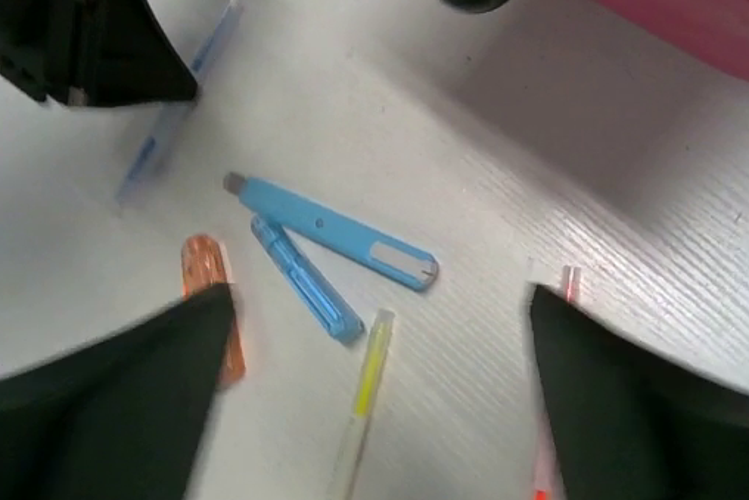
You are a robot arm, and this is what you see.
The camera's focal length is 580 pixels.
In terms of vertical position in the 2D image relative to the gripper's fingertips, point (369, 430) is further down.
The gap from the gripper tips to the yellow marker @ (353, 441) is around 167 mm.
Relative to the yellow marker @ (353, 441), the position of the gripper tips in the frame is higher.
